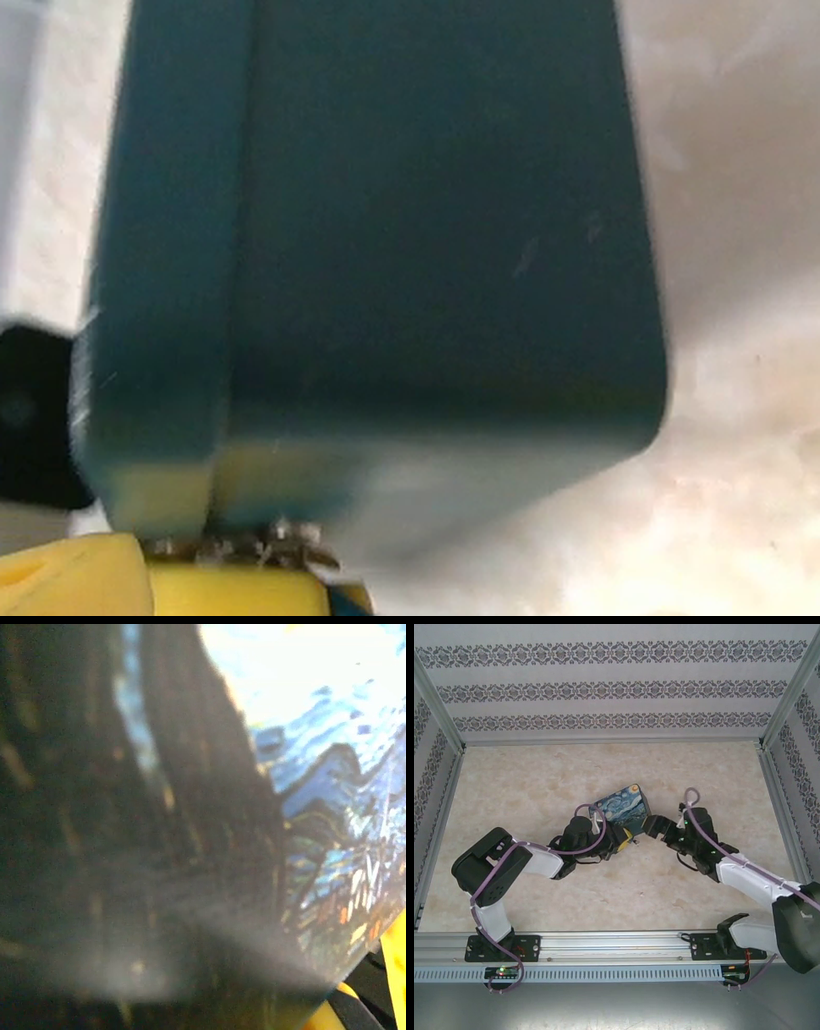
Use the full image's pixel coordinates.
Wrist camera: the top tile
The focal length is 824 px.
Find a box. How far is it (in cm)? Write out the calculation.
Position in the image: (388, 153)
Endpoints: (109, 143), (640, 163)
Size in the image = √((640 - 109)² + (163 - 143)²) = 531 px
Actual size ≈ 7.3 cm
Depth = focal length · actual size / size in the image = 824 · 7.3 / 531 = 11.3 cm
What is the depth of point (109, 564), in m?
0.09
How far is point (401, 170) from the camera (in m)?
0.11
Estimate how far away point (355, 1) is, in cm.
12.0
